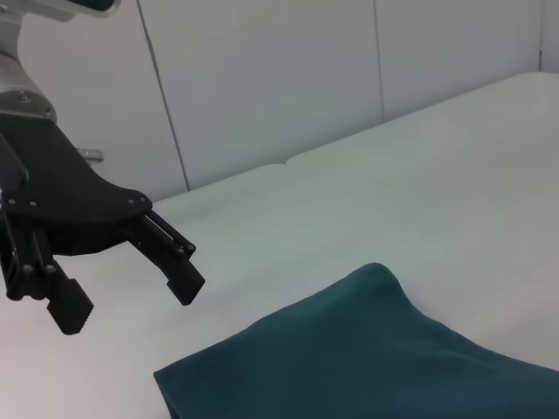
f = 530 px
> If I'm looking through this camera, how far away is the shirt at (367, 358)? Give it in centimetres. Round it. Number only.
41
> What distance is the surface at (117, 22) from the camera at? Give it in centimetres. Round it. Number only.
71
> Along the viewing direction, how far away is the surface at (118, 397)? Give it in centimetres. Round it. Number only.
42
